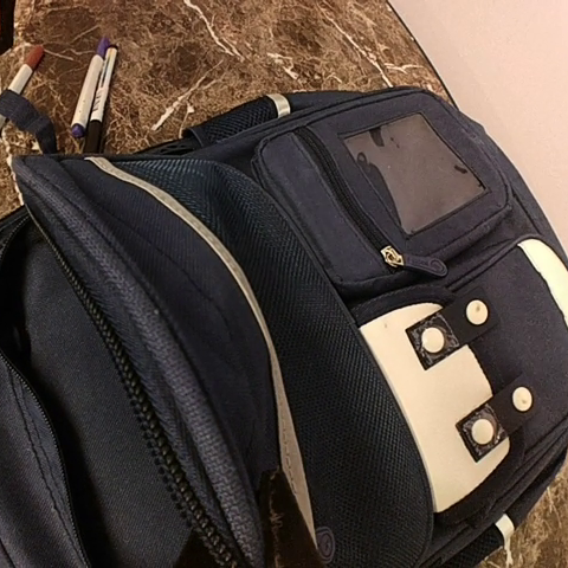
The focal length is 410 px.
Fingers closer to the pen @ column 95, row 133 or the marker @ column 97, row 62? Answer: pen
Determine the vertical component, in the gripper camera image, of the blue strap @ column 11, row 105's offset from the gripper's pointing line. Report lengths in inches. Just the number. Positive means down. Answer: -4.0
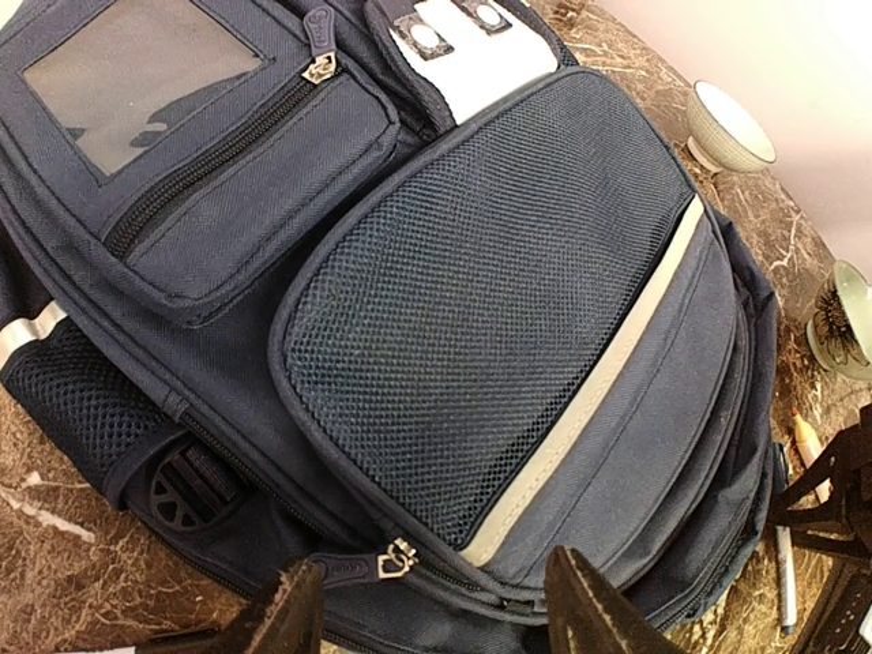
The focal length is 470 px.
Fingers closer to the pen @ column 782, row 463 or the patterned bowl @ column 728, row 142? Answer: pen
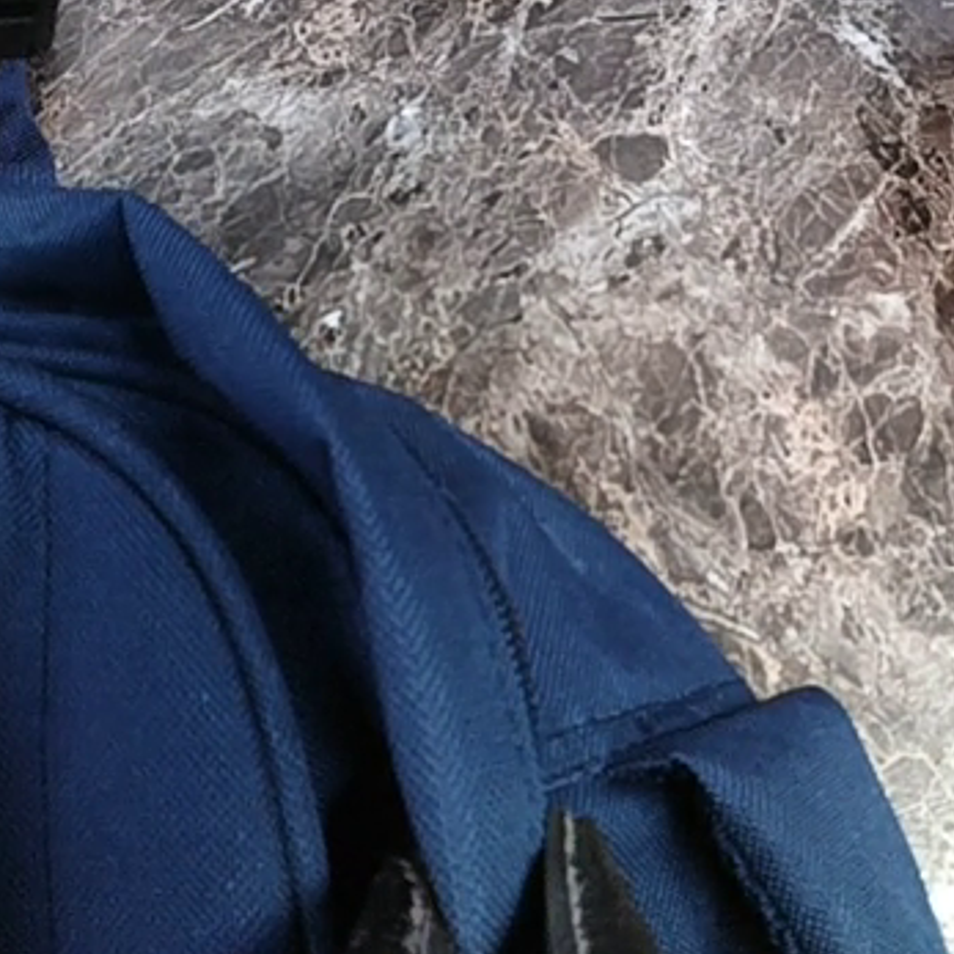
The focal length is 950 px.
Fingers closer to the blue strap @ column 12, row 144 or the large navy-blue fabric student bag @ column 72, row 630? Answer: large navy-blue fabric student bag
